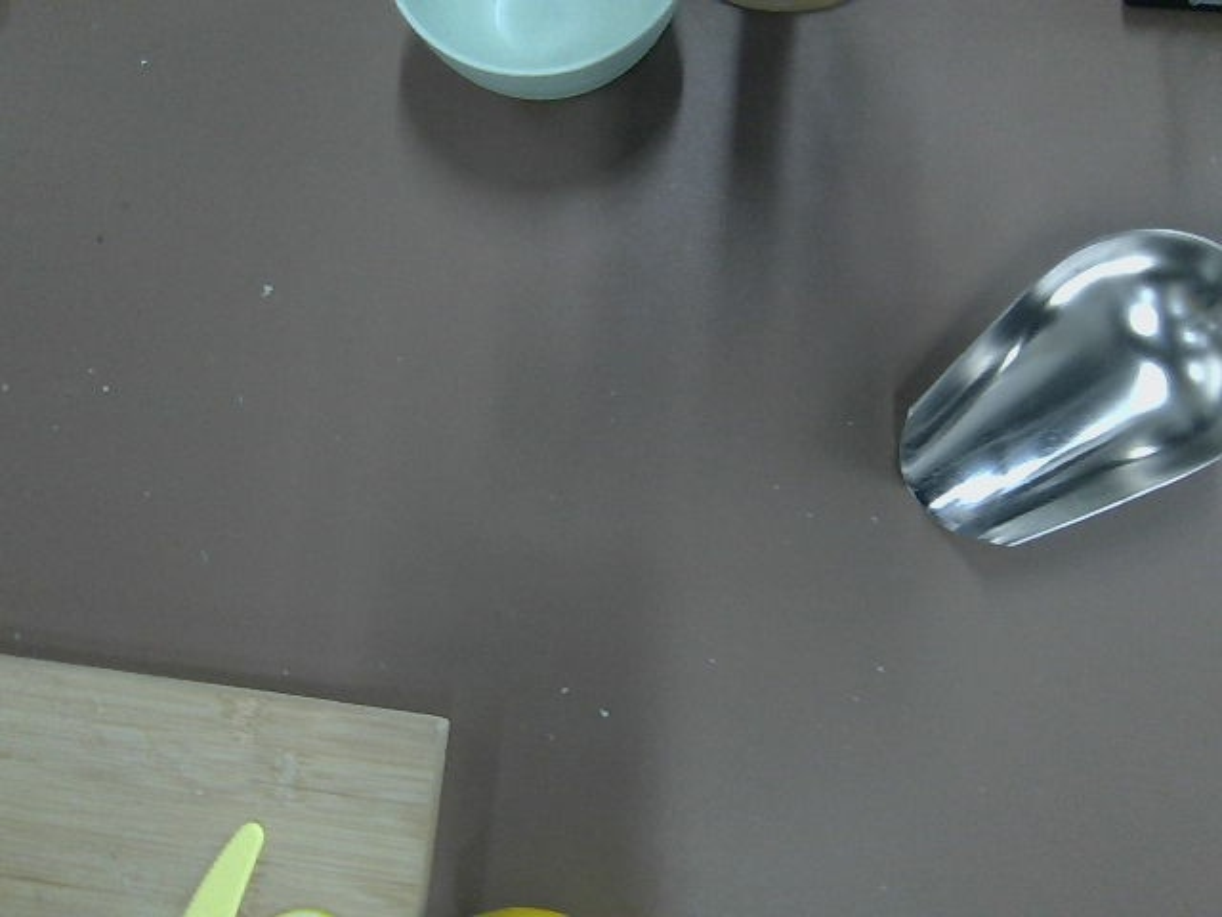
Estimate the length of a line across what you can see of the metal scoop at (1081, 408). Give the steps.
True size ≈ 9.3 cm
Opposite edges: (1031, 288), (1120, 501)
Size in the image = sqrt((1120 - 1031)^2 + (501 - 288)^2) = 231 px
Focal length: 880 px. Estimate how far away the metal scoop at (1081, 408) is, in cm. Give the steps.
Depth = focal length * true size / size in the image = 880 * 9.3 / 231 = 35.4 cm
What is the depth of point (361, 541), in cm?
39.7
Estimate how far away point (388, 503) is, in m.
0.40
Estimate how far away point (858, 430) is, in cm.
38.7
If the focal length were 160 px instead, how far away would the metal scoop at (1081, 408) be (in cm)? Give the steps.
Depth = focal length * true size / size in the image = 160 * 9.3 / 231 = 6.4 cm
